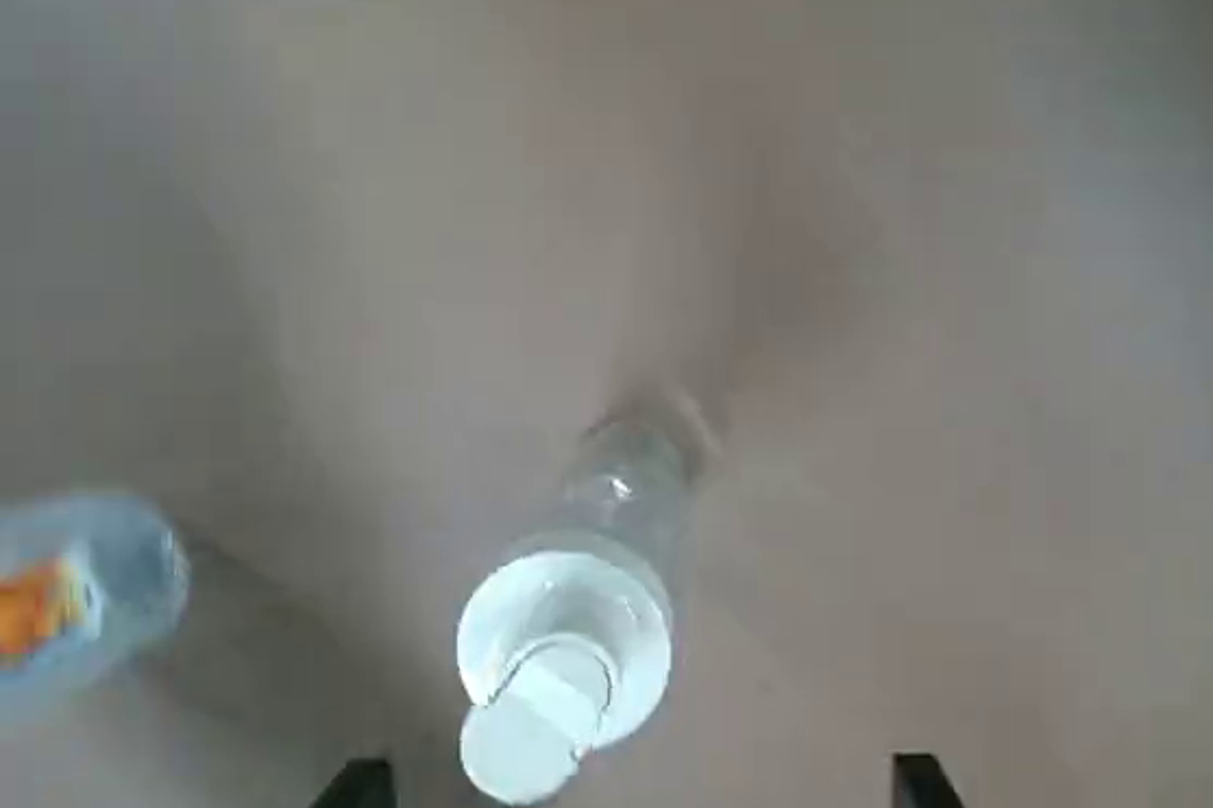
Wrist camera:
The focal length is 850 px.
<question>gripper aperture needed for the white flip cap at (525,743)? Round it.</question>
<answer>3 centimeters, roughly.</answer>
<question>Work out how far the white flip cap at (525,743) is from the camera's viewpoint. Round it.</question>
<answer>Estimated at 20 centimeters.</answer>
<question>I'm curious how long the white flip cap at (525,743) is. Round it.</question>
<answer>I make the white flip cap at (525,743) about 4 centimeters.</answer>
